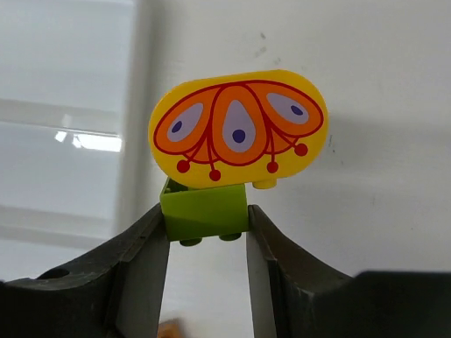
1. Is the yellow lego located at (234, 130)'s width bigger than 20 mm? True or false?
true
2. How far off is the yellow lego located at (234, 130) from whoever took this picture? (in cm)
~12.1 cm
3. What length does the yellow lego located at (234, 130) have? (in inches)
~2.5 in
